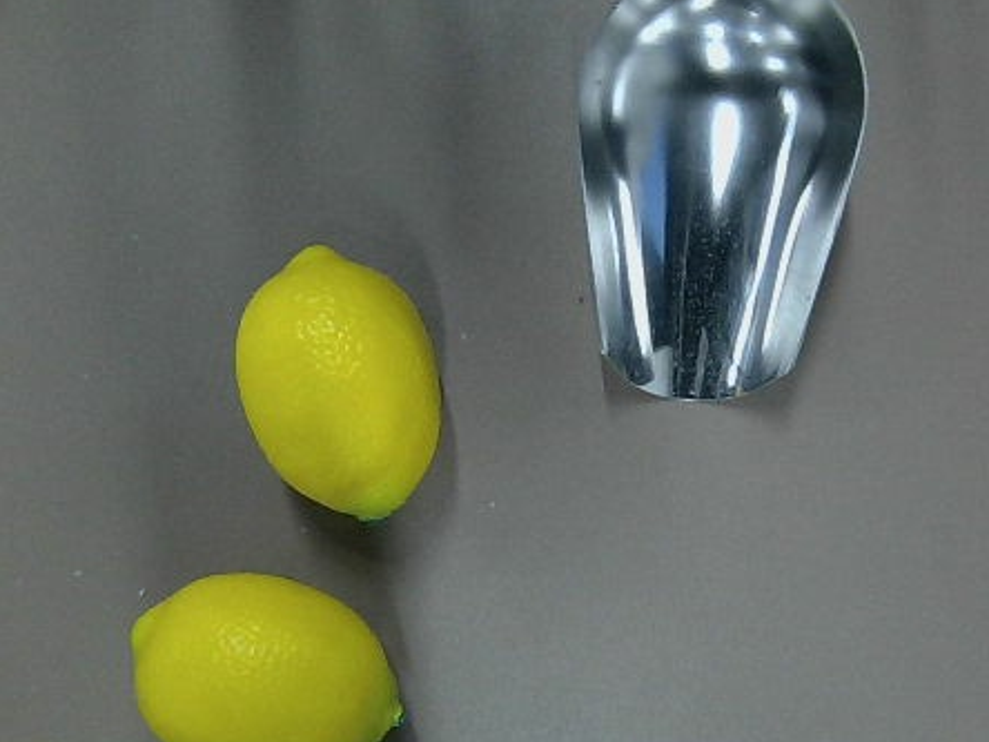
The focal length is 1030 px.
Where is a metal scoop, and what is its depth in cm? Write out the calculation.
Pixel: (722, 74)
Edges: (584, 173), (849, 173)
Size in pixels = 849 - 584 = 265 px
Actual size ≈ 9.1 cm
Distance from the camera = focal length × actual size / size in pixels = 1030 × 9.1 / 265 = 35.4 cm
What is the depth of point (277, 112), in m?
0.379
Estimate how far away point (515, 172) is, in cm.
38.2
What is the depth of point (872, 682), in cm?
39.2
